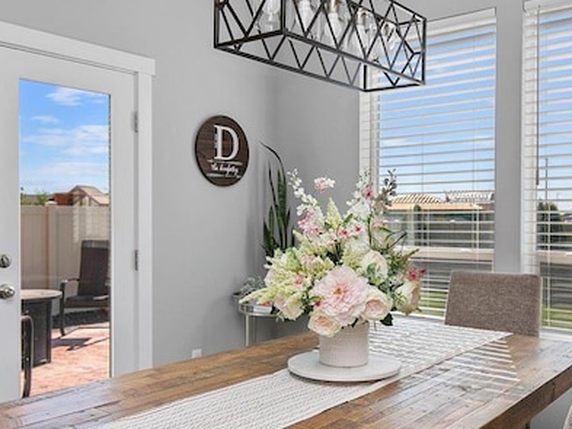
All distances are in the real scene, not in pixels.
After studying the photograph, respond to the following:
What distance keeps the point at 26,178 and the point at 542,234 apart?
2.57 metres

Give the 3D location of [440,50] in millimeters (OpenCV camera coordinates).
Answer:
(897, -955, 3438)

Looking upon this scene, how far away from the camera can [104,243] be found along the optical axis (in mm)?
3252

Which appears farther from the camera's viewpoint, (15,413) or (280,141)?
(280,141)

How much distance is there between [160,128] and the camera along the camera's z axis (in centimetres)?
350

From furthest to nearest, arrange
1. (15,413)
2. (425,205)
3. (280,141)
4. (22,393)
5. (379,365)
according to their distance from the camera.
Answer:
(280,141) → (425,205) → (22,393) → (379,365) → (15,413)

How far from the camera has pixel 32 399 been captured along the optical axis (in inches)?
62.9

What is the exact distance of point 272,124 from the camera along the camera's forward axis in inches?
165

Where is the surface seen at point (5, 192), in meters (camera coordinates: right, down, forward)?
(-1.28, -0.10, 2.85)

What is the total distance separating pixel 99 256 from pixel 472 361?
6.75 ft

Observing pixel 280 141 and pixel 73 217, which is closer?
pixel 73 217

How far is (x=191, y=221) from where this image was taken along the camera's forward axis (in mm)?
3675

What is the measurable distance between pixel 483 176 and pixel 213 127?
5.45 feet

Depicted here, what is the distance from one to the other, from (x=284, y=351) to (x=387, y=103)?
6.67ft

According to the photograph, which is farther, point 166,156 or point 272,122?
point 272,122

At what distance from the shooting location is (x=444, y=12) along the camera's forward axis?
3371 millimetres

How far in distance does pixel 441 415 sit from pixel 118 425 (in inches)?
29.8

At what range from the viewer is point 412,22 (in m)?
2.21

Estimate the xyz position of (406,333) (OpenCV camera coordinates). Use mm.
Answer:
(492, 486, 2408)

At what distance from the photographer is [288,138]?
162 inches

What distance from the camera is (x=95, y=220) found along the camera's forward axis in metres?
3.21

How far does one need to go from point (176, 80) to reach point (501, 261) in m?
2.12

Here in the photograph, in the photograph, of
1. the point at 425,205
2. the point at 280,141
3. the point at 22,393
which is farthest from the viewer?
the point at 280,141
